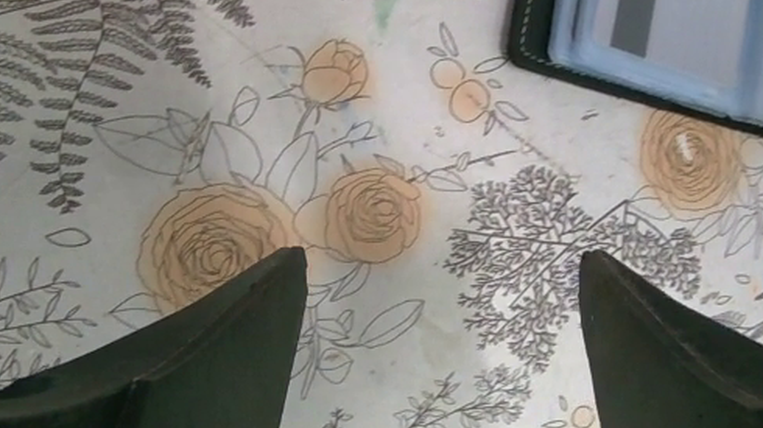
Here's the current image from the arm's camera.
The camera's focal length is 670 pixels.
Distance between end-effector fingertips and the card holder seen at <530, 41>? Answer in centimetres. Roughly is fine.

8

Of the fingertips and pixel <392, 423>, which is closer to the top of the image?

the fingertips

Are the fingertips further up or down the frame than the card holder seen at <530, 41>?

down

